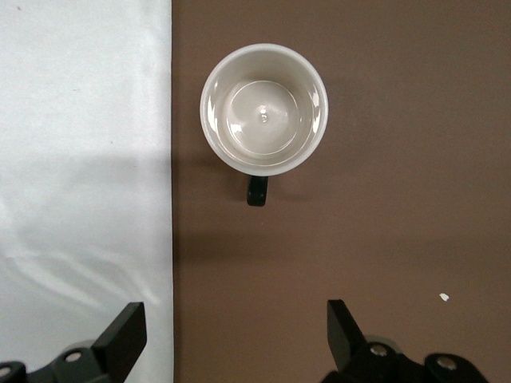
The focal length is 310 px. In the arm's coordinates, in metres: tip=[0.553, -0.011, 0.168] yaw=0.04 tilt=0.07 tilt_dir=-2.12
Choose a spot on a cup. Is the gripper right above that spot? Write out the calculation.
Cup: pixel (265, 101)
Going straight down, the gripper lands at: (251, 221)
Error right in the image ~ 0.015 m
Error up in the image ~ 0.124 m
Image right, in the arm's axes = (cos(yaw), sin(yaw)) = (cos(0.04), sin(0.04)) = (0.999, 0.040)
Image up, in the arm's axes = (-sin(yaw), cos(yaw)) = (-0.040, 0.999)
Move = error right * image right + error up * image up = 0.015 * (0.999, 0.040) + 0.124 * (-0.040, 0.999) = (0.010, 0.124) m
Goal = tip + move = (0.553, -0.011) + (0.010, 0.124) = (0.563, 0.113) m
Distance to move = sqrt(0.010**2 + 0.124**2) = 0.124 m
Lined up (within 0.02 m)? 0.124 >= 0.02, so no
